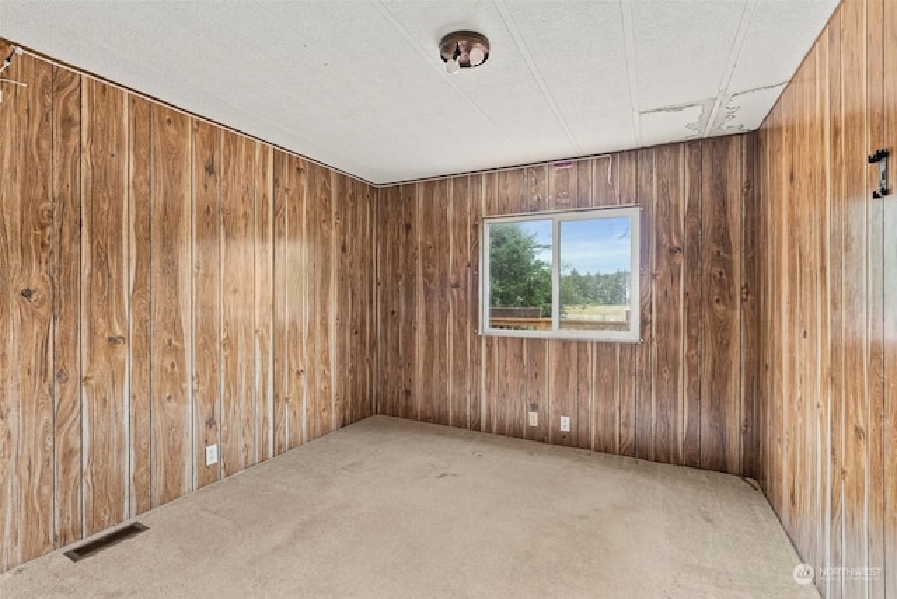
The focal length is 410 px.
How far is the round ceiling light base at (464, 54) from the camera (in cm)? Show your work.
Edge pixels: (438, 51), (489, 51)
Real span ~ 22.3 cm
Apparent span = 489 - 438 = 51 px
Depth = focal length * real span / apparent span = 410 * 22.3 / 51 = 179.3 cm
